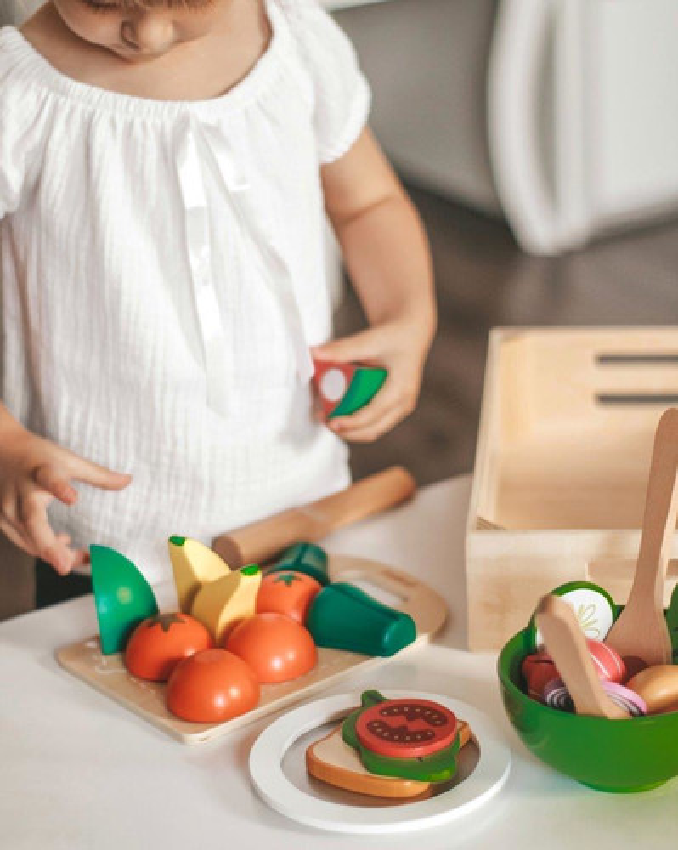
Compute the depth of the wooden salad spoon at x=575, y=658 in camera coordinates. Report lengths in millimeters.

1073mm

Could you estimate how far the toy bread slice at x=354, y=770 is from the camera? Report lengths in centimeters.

113.0cm

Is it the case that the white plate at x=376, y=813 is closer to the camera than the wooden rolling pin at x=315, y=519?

Yep

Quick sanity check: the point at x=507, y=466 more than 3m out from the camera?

Nope

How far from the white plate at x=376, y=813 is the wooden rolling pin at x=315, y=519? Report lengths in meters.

0.414m

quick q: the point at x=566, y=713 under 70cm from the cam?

Nope

